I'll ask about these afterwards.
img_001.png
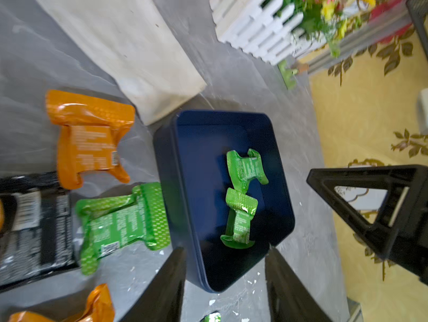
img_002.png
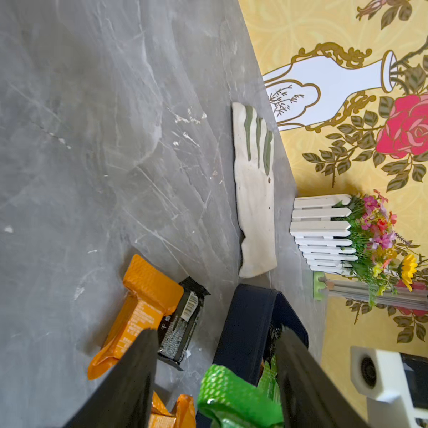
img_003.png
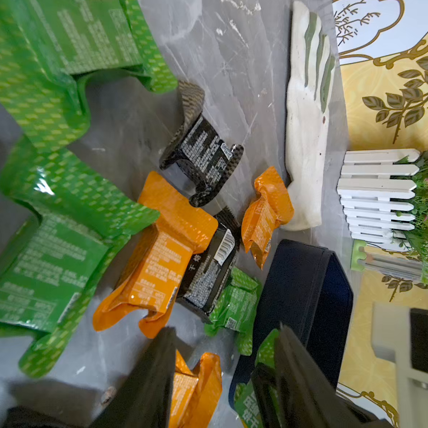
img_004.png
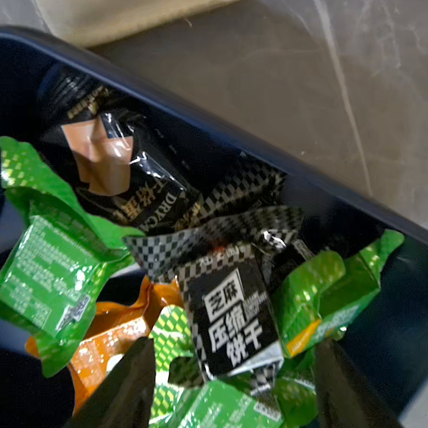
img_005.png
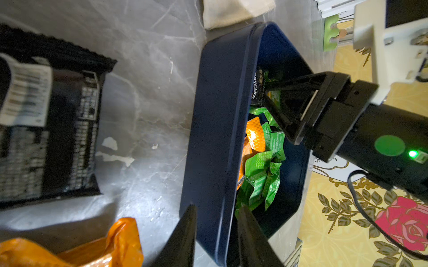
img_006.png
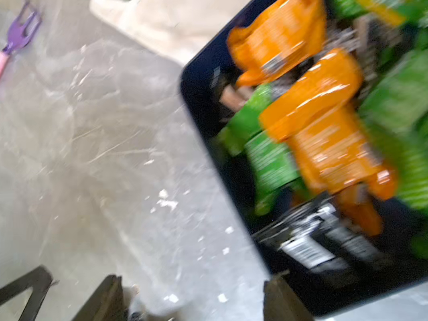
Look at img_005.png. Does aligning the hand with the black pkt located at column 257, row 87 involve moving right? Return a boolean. true
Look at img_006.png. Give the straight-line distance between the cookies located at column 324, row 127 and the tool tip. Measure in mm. 127
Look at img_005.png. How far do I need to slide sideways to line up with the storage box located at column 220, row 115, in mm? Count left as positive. -4
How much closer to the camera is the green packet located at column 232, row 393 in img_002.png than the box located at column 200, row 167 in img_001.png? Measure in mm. 105
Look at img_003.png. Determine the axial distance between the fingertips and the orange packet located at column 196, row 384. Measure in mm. 44
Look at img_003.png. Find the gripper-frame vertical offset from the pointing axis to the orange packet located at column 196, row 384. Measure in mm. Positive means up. -110
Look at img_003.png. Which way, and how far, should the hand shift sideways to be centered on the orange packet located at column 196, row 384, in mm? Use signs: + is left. +19
